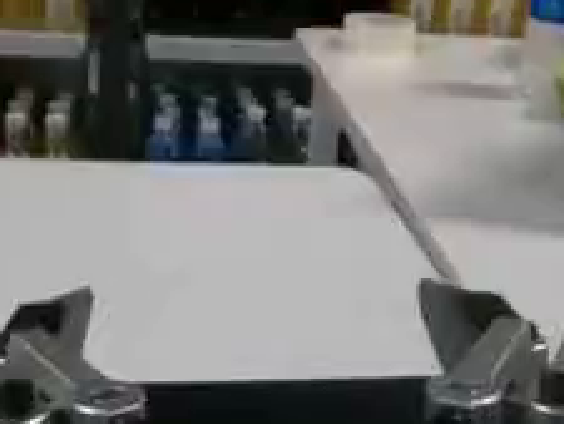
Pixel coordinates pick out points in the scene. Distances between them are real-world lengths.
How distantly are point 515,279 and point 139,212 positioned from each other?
25.8 cm

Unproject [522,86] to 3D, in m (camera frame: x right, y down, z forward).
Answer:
(0.280, -0.147, 0.973)

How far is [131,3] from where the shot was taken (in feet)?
4.11

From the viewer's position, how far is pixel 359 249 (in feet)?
1.86

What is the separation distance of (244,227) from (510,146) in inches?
13.49

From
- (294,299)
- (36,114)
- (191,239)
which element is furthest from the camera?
(36,114)

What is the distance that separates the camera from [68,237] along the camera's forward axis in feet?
1.77

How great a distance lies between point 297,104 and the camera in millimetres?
1568

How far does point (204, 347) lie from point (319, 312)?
78 mm

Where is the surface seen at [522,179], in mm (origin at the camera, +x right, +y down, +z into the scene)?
(207, -29, 728)

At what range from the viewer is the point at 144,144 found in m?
1.40

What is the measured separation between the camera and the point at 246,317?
1.554 feet

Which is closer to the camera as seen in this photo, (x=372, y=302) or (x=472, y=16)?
(x=372, y=302)

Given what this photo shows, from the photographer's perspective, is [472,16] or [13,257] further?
[472,16]

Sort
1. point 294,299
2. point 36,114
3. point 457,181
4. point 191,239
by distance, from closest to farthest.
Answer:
1. point 294,299
2. point 191,239
3. point 457,181
4. point 36,114

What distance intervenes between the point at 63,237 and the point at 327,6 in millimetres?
997

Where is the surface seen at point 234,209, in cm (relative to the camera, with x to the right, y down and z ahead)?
(-3.5, -0.3, 60.7)

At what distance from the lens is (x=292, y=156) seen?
149.7cm

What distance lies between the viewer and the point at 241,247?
55.3cm

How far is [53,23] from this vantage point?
1.34 metres

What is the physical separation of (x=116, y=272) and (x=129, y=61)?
0.84m

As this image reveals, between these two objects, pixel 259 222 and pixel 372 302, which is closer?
pixel 372 302

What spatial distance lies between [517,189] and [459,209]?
3.01 inches
